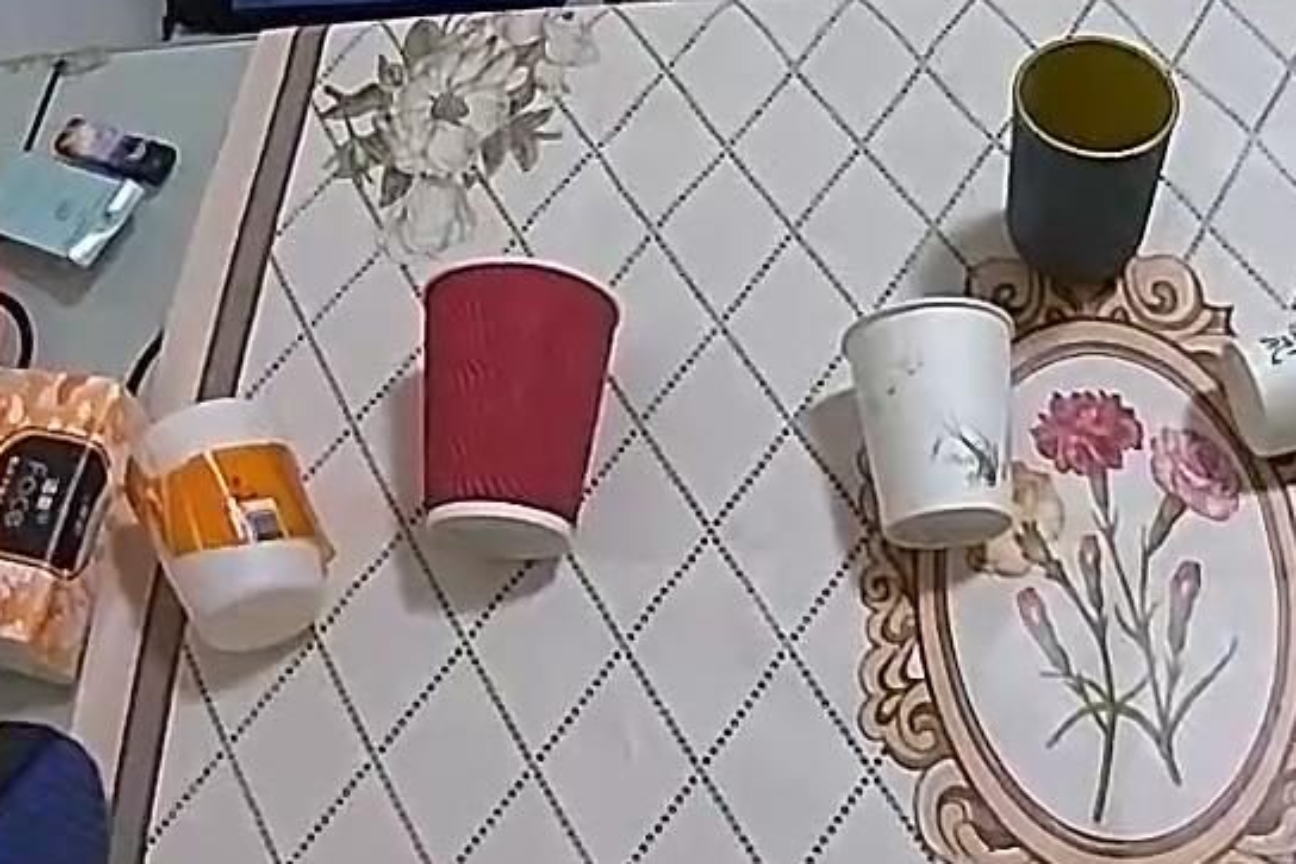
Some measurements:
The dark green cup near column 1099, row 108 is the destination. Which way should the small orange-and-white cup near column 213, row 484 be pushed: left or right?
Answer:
right
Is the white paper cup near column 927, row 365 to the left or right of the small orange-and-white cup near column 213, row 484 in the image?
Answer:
right
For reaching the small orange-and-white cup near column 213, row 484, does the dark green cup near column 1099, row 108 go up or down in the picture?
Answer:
down
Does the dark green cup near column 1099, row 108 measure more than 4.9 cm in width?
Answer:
yes
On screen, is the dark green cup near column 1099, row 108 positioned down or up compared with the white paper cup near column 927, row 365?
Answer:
up
